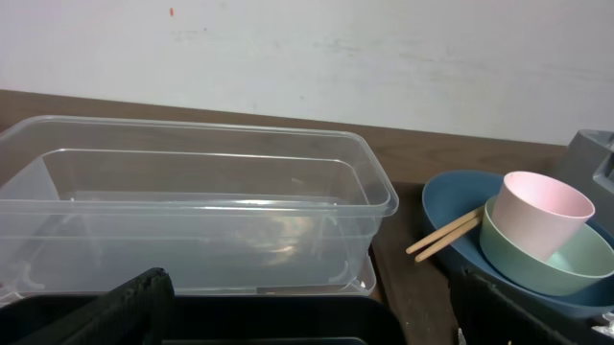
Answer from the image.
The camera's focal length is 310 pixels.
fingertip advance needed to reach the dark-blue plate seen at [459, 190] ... 11.2 in.
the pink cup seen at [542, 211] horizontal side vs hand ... Right.
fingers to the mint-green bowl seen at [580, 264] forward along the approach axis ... 6.8 in.
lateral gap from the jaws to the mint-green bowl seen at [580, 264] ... 10.9 in to the right.
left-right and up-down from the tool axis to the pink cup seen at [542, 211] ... 8.2 in to the right; 3.1 in down.
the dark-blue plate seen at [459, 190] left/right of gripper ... Right.
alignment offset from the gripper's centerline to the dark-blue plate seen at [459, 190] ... 7.7 in to the right; 4.9 in down.
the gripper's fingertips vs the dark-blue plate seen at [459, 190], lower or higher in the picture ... Lower.
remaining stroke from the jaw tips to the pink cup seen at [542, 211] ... 6.4 in.
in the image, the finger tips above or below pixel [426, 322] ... Above.
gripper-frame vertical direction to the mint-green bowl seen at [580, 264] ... Down.
